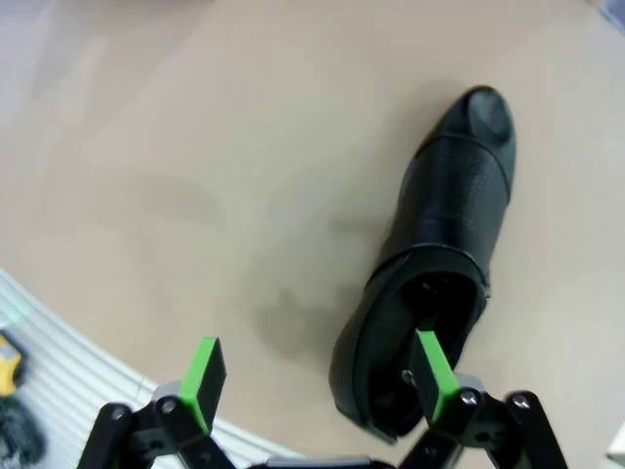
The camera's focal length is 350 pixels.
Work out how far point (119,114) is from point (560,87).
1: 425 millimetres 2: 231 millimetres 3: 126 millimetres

1: 425 millimetres

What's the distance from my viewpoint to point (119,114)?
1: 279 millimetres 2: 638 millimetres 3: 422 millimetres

1: 279 millimetres

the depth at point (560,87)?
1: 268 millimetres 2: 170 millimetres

1: 268 millimetres

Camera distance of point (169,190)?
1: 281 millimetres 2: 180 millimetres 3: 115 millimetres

1: 281 millimetres

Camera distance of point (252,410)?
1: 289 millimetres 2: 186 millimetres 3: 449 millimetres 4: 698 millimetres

1: 289 millimetres

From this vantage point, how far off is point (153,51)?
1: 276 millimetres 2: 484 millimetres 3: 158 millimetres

1: 276 millimetres

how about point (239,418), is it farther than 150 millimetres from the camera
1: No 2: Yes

2: Yes

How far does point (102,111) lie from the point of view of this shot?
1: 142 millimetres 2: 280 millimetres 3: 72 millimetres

2: 280 millimetres

